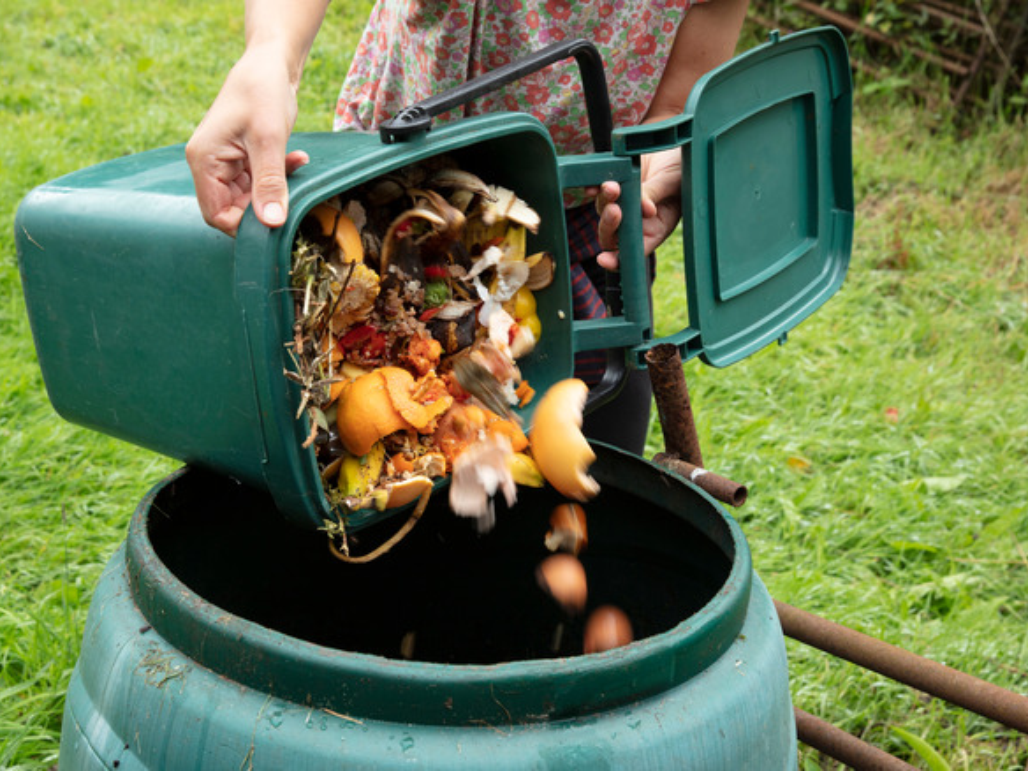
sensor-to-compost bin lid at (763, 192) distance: 1.23 metres
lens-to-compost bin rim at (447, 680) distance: 0.87 metres
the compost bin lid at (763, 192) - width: 0.20 metres
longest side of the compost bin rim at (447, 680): 0.35 metres
